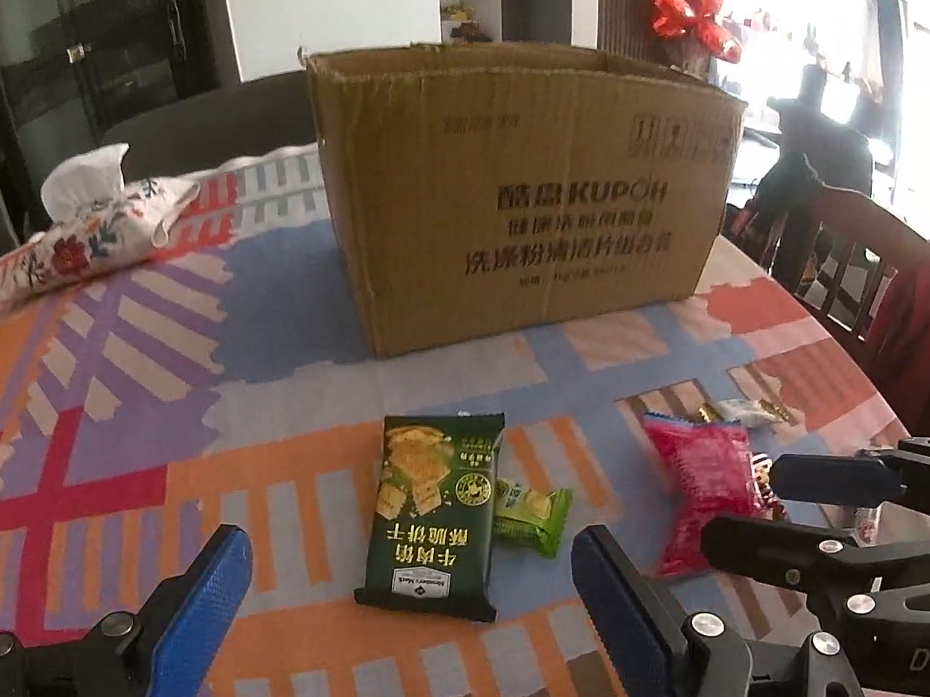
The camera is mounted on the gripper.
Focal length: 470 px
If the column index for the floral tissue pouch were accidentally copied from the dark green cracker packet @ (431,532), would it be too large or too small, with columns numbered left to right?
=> too large
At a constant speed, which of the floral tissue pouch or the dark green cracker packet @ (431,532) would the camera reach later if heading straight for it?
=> the floral tissue pouch
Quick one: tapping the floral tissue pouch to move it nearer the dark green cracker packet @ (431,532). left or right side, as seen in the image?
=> left
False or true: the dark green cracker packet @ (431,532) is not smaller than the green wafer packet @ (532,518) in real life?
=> true
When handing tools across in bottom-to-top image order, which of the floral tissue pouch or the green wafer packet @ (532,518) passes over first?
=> the green wafer packet
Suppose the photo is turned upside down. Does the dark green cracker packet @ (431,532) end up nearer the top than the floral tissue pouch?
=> yes
